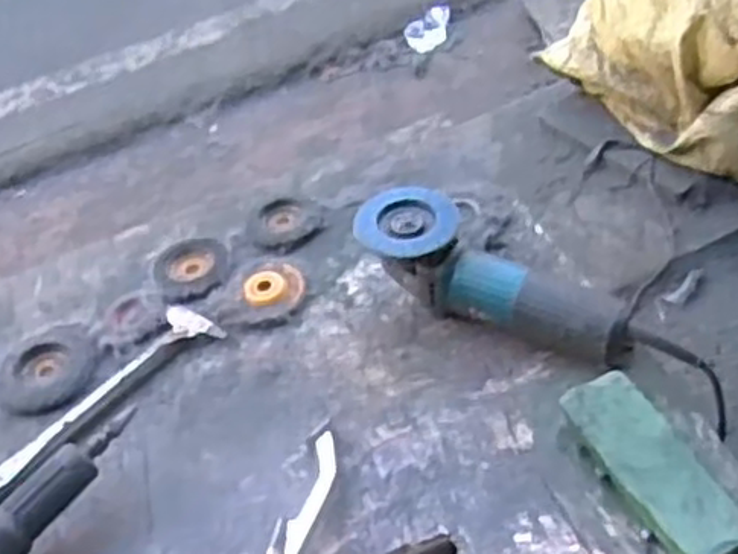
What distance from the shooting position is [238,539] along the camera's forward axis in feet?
2.638

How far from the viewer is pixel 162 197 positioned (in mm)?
1961

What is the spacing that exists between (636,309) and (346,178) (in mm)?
512

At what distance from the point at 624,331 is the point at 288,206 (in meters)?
0.416

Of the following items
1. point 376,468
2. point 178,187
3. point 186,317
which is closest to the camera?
point 376,468

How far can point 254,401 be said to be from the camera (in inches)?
35.33

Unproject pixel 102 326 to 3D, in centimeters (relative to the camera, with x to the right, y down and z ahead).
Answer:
(-26.6, 4.9, 97.9)

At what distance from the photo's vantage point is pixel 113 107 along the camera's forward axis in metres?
2.126

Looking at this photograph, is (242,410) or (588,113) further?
(588,113)

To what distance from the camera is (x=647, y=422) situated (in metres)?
0.771

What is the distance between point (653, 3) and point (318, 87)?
882mm

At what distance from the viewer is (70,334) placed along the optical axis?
97.8 cm

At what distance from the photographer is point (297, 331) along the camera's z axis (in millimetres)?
947

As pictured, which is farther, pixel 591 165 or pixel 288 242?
pixel 591 165

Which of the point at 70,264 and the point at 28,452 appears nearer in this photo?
the point at 28,452

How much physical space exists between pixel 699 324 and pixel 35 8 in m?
1.852

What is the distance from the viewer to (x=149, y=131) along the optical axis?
2109 mm

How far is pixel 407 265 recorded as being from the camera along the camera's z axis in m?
0.902

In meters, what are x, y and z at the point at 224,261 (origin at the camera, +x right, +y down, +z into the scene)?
(-0.152, -0.017, 1.024)

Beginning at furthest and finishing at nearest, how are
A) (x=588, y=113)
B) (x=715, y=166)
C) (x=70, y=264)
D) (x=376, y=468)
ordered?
(x=588, y=113)
(x=715, y=166)
(x=70, y=264)
(x=376, y=468)

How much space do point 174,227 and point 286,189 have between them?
0.434 feet

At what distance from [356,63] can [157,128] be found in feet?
1.526

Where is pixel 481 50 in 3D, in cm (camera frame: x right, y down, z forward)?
(24.4, -49.0, 209.0)
